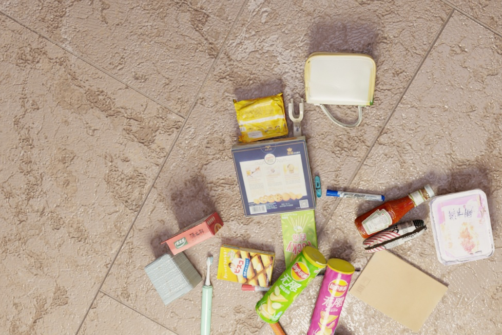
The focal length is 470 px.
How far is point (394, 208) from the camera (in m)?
1.124
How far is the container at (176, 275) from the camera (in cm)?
119.9
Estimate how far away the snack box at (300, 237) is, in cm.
119.7
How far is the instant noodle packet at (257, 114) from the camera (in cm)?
114.2
